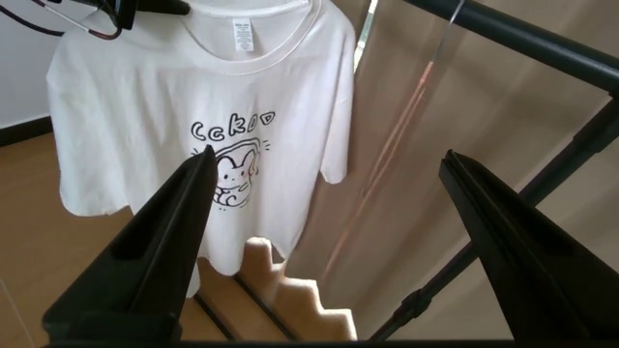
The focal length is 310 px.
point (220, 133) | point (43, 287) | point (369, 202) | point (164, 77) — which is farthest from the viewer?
point (43, 287)

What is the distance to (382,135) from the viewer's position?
0.78m

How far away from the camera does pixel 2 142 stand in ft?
4.91

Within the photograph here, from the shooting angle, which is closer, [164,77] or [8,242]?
[164,77]

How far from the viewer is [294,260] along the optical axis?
1.27 meters

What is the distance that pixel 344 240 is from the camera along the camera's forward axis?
103.8 centimetres

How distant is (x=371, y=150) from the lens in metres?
0.82

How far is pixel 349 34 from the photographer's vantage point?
1.832ft

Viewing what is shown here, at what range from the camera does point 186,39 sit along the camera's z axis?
0.46 metres

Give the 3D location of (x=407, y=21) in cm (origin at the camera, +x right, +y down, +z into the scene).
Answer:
(18.8, -28.9, 59.1)

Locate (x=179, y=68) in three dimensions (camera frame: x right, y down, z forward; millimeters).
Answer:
(-203, -164, 485)

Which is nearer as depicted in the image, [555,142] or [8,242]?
[555,142]

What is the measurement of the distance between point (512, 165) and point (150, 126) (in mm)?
643

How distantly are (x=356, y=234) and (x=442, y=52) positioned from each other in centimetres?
55.7

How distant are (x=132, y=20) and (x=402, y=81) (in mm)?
512

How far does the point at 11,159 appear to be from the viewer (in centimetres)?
147.0

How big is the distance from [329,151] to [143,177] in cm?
39.3

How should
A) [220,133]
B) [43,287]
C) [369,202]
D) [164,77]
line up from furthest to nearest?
[43,287], [369,202], [220,133], [164,77]

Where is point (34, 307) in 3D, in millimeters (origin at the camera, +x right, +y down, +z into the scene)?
(-967, 475, 1074)

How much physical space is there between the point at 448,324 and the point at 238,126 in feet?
2.70

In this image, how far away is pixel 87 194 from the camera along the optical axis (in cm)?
54.3

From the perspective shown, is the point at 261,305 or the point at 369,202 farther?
the point at 261,305

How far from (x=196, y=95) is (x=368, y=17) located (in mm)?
373
